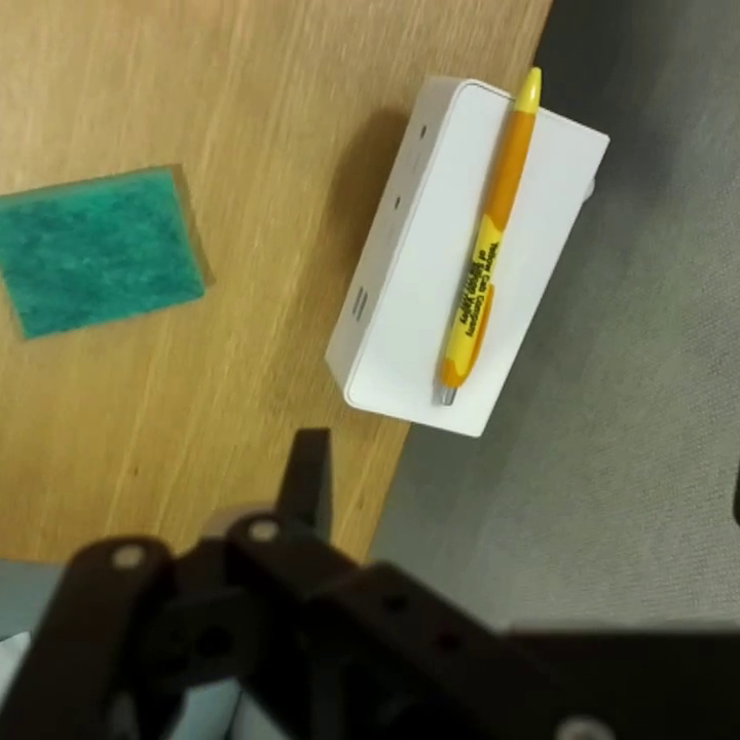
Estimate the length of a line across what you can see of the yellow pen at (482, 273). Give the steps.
Real size ~ 13.9 cm
Edges: (447, 405), (538, 69)
Size in pixels = sqrt((538 - 447)**2 + (405 - 69)**2) = 348 px
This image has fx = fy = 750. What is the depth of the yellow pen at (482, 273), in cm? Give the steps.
Depth = focal length * real size / size in pixels = 750 * 13.9 / 348 = 30.0 cm
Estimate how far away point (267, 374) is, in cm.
38.9
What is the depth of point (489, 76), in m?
0.358
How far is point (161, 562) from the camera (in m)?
0.106
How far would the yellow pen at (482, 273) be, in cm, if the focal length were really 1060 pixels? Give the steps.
Depth = focal length * real size / size in pixels = 1060 * 13.9 / 348 = 42.3 cm
